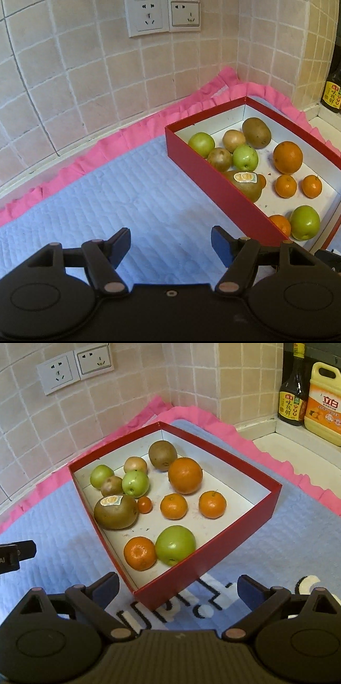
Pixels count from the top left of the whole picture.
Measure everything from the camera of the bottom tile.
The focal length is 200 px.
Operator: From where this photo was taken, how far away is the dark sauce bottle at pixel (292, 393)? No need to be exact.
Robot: 42 cm
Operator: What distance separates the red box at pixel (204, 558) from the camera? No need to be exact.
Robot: 22 cm
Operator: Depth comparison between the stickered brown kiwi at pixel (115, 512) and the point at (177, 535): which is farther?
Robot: The stickered brown kiwi at pixel (115, 512)
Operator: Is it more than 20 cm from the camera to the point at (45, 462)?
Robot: Yes
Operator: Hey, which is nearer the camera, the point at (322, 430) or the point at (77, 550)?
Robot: The point at (77, 550)
